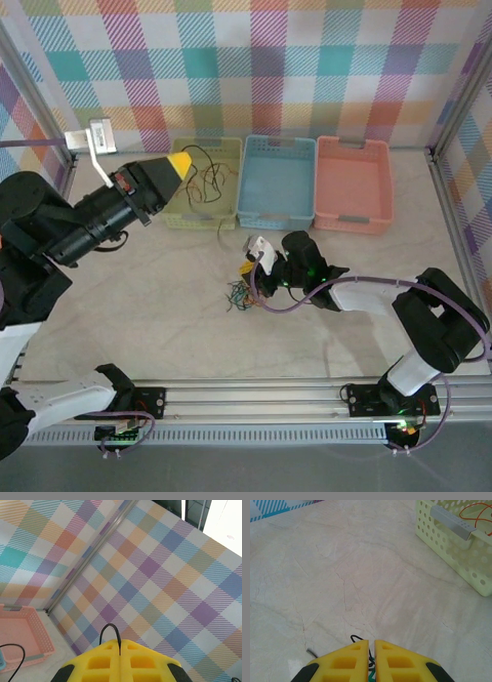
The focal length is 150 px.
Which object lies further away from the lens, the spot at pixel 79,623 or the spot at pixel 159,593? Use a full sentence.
Between the spot at pixel 79,623 and the spot at pixel 159,593, the more distant from the lens is the spot at pixel 79,623.
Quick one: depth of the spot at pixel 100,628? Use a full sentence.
The spot at pixel 100,628 appears at a camera distance of 88.8 centimeters.
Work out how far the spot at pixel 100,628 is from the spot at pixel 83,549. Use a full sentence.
The spot at pixel 83,549 lies at a distance from the spot at pixel 100,628 of about 48.1 centimeters.
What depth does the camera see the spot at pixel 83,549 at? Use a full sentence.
The spot at pixel 83,549 has a depth from the camera of 87.4 centimeters.
